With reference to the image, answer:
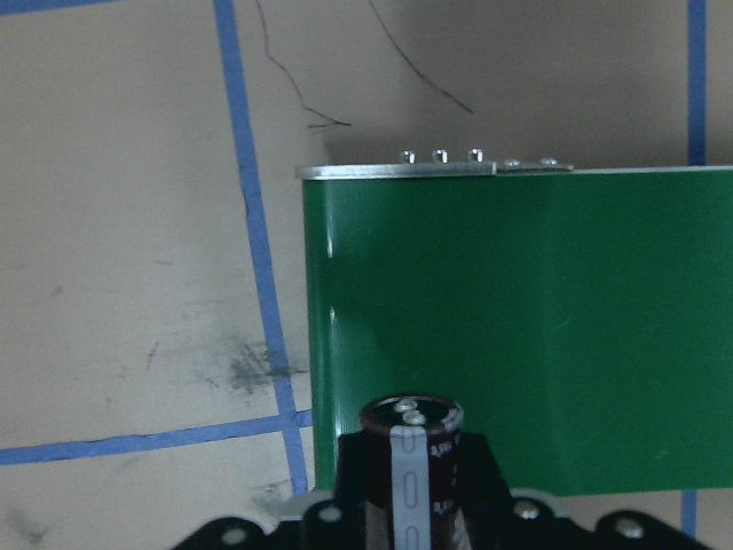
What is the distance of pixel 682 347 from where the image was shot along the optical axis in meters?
0.241

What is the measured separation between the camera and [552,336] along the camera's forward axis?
0.776 feet

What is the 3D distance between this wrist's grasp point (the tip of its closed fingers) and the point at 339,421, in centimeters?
8.2

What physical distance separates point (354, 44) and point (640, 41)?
0.151 m

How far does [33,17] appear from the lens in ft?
0.873

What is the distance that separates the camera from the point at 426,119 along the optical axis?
0.283 meters

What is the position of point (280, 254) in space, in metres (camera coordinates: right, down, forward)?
(-0.051, -0.011, 0.294)

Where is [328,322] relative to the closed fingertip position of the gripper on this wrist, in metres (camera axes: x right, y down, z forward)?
(-0.031, -0.037, 0.069)

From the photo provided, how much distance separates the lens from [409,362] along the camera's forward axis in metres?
0.235

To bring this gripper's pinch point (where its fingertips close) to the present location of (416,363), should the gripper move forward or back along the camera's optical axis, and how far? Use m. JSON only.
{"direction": "forward", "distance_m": 0.075}

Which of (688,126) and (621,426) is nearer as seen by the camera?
(621,426)

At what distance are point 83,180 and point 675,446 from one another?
1.072 ft

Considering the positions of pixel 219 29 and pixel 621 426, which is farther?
pixel 219 29

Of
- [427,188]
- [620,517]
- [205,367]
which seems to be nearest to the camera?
[620,517]

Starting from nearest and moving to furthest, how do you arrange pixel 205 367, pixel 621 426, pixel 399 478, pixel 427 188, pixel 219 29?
pixel 399 478, pixel 427 188, pixel 621 426, pixel 219 29, pixel 205 367

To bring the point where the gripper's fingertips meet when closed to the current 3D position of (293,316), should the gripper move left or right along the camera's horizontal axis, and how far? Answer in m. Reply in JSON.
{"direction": "left", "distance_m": 0.056}

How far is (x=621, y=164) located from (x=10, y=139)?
328 mm

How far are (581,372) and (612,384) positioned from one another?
1.6 cm

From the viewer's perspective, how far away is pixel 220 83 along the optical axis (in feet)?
0.905

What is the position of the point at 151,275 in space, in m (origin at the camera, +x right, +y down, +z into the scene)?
(-0.122, 0.001, 0.294)

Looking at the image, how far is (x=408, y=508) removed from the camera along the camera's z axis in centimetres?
14.0

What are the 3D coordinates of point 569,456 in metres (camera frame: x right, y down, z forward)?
(0.093, 0.085, 0.248)

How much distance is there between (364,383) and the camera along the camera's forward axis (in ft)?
0.774

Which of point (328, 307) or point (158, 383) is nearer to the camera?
point (328, 307)

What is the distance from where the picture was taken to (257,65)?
0.901ft

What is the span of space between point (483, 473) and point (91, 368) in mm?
255

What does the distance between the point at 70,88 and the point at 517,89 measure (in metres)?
0.234
